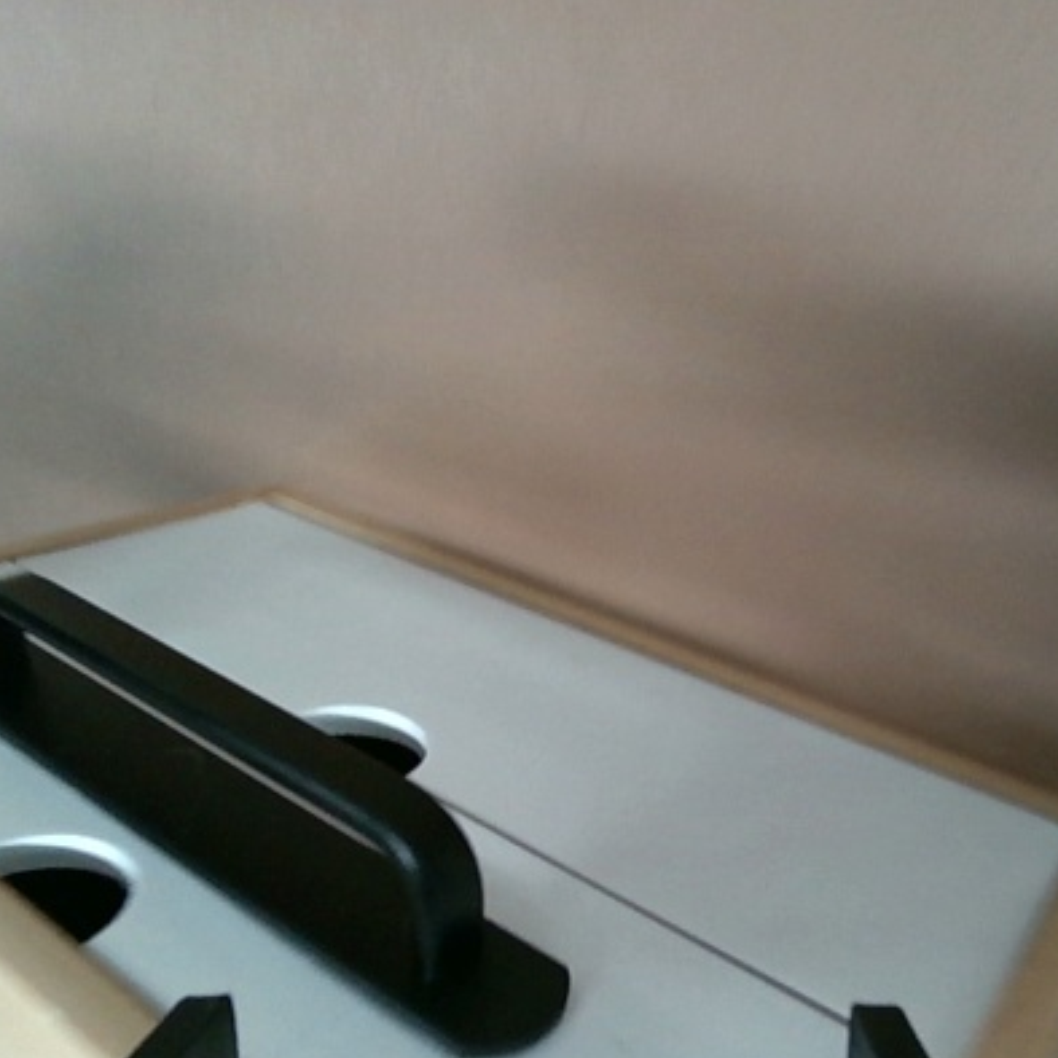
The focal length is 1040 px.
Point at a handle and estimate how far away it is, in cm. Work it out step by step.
Position in the image: (259, 836)
Endpoints: (212, 878), (312, 729)
Size in the image = sqrt((312 - 212)^2 + (878 - 729)^2) = 179 px
Physical size: about 3.8 cm
Distance from the camera = focal length * physical size / size in the image = 1040 * 3.8 / 179 = 22.1 cm
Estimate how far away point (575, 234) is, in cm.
30.7
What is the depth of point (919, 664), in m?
0.287
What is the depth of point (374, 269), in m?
0.357
